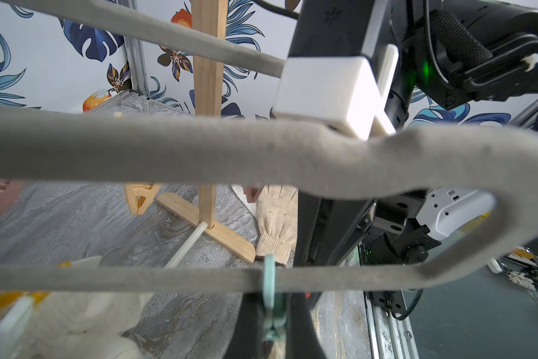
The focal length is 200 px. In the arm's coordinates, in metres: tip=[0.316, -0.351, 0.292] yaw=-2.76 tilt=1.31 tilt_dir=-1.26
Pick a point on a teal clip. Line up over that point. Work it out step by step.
Teal clip: at (275, 302)
Where the gripper would land: below the picture
Error right in the picture ≈ -0.003 m
Error up in the picture ≈ -0.011 m (as if seen from straight overhead; perspective puts the point's pixel above the landing spot)
Picture right, in the arm's axes = (cos(yaw), sin(yaw)) = (cos(-2.76), sin(-2.76)) = (-0.928, -0.372)
Picture up, in the arm's axes = (-sin(yaw), cos(yaw)) = (0.372, -0.928)
Move = error right × picture right + error up × picture up = -0.003 × (-0.928, -0.372) + (-0.011) × (0.372, -0.928) = (-0.001, 0.011) m
New position = tip + move = (0.316, -0.351) + (-0.001, 0.011) = (0.315, -0.340) m
Length of the move = √((-0.001)² + 0.011²) = 0.011 m
Lined up before the move (within 0.02 m)? 0.011 < 0.02, so yes
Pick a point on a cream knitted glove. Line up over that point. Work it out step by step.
Cream knitted glove: at (281, 229)
Where the gripper would land: below the picture
Error right in the picture ≈ 0.087 m
Error up in the picture ≈ 0.209 m
Picture right, in the arm's axes = (cos(yaw), sin(yaw)) = (cos(-2.76), sin(-2.76)) = (-0.928, -0.372)
Picture up, in the arm's axes = (-sin(yaw), cos(yaw)) = (0.372, -0.928)
Move = error right × picture right + error up × picture up = 0.087 × (-0.928, -0.372) + 0.209 × (0.372, -0.928) = (-0.003, -0.226) m
New position = tip + move = (0.316, -0.351) + (-0.003, -0.226) = (0.313, -0.577) m
Length of the move = √((-0.003)² + (-0.226)²) = 0.226 m
Lined up before the move (within 0.02 m)? 0.226 ≥ 0.02, so no
